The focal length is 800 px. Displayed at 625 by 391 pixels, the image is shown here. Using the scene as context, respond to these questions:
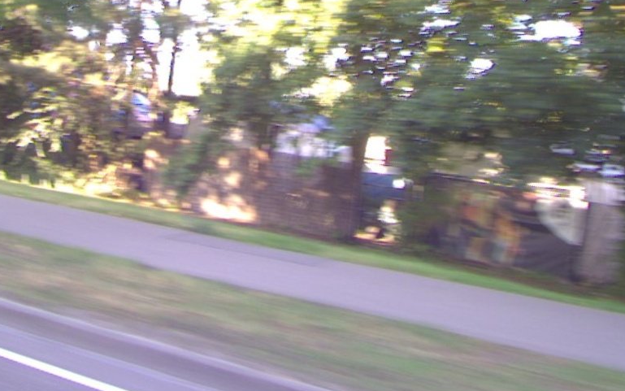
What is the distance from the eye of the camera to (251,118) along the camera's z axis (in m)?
18.2

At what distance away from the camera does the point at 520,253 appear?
1804 centimetres

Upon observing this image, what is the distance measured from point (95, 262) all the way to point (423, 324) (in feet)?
11.6

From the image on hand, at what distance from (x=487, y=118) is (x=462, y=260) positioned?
797cm

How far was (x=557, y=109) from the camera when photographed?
1251 cm

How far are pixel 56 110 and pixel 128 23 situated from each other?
5.95 metres

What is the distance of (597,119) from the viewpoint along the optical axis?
429 inches

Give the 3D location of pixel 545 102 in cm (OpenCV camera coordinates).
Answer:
(291, -116, 1066)

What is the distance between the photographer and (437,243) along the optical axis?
18717mm

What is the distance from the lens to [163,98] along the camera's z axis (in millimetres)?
22259

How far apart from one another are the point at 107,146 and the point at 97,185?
4.72m

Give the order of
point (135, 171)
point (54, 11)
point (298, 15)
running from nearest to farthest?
point (54, 11) → point (298, 15) → point (135, 171)

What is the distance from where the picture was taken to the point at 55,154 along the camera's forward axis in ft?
74.7

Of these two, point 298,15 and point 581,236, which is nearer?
point 298,15

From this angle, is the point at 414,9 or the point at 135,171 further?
the point at 135,171

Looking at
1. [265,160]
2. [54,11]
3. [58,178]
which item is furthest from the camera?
[58,178]

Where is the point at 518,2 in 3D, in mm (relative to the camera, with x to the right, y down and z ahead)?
(2911, -2696, 11992)

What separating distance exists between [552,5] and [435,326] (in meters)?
5.44

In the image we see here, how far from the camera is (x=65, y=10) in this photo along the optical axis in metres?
9.10

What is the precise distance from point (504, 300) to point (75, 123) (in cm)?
1533

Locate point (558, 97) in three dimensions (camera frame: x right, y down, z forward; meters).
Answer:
(3.05, -1.20, 10.63)

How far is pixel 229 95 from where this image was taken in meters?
15.9

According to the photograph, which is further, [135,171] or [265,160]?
[135,171]
